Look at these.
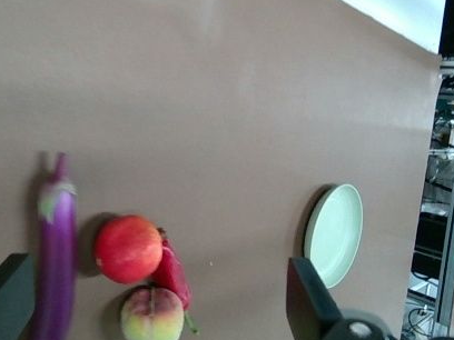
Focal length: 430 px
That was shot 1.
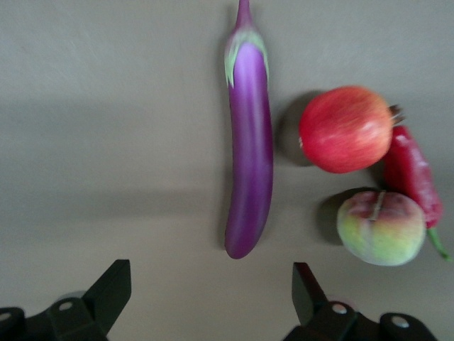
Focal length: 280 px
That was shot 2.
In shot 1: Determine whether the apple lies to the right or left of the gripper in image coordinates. left
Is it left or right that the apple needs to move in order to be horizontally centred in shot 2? left
